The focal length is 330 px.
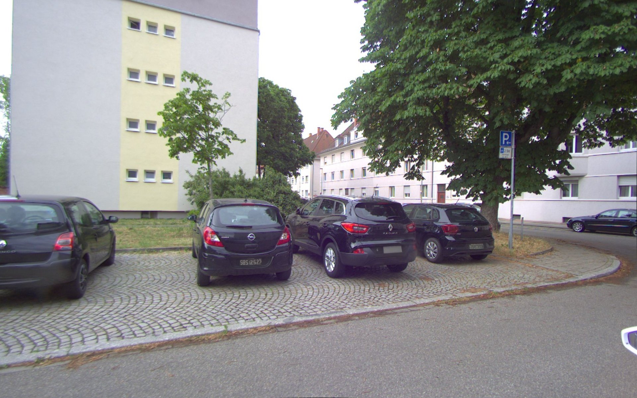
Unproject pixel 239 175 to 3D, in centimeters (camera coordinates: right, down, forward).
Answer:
(-470, -144, 1874)

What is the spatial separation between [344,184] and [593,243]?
42.8m

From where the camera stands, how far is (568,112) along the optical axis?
324 inches

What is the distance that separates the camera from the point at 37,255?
4.43m

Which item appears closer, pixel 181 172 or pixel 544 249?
pixel 544 249

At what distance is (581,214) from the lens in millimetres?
19584

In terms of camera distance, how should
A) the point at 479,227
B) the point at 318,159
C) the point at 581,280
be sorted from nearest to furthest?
the point at 581,280 < the point at 479,227 < the point at 318,159

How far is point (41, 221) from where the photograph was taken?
14.9ft

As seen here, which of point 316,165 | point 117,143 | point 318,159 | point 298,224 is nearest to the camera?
point 298,224

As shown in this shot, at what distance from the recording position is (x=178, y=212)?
65.4 feet

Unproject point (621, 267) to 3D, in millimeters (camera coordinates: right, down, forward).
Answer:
(7494, 1594, 8148)

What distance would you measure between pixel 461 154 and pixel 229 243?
9.87m

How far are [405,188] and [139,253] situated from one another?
36328mm

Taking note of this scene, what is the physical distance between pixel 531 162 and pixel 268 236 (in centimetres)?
1006

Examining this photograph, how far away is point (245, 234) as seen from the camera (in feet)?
17.9

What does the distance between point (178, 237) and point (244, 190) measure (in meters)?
8.79

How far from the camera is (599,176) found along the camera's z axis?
73.0ft

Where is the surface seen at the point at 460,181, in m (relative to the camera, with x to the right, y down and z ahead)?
(5.34, -0.72, 12.49)

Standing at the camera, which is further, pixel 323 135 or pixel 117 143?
pixel 323 135

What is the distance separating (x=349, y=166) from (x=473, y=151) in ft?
136

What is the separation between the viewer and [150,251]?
8.14 metres

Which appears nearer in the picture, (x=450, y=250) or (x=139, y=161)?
(x=450, y=250)

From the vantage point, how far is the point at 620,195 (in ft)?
70.0
